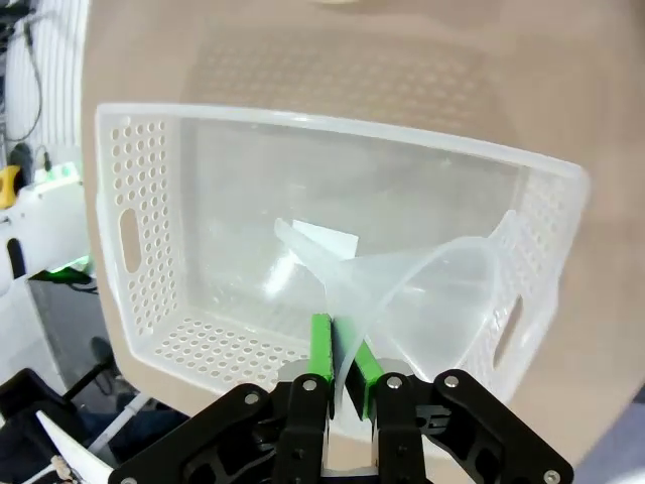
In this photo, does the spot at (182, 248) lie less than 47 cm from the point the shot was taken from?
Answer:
Yes.
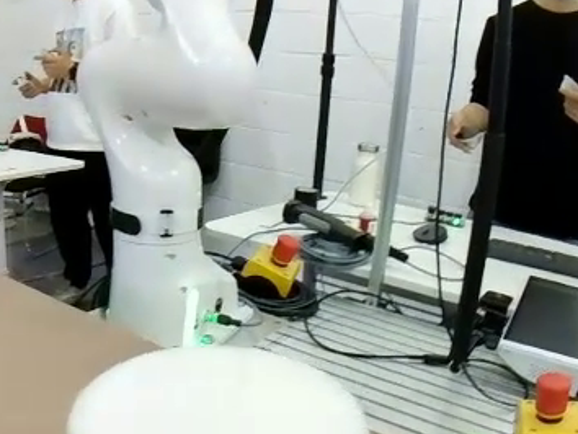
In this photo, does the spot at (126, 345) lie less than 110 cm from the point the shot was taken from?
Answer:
Yes.
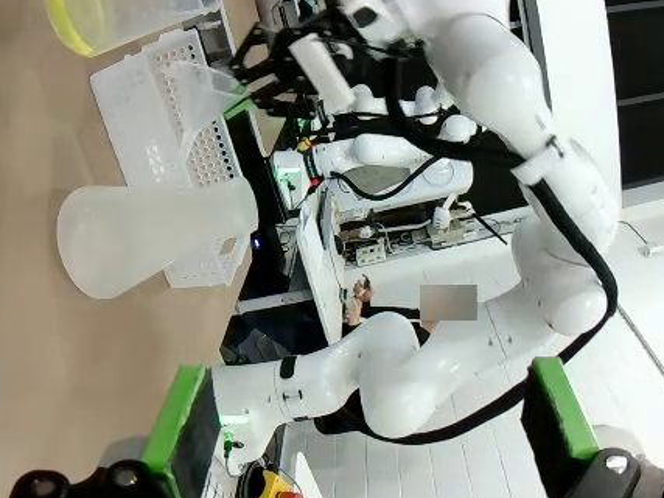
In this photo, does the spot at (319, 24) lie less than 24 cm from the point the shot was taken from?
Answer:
No.
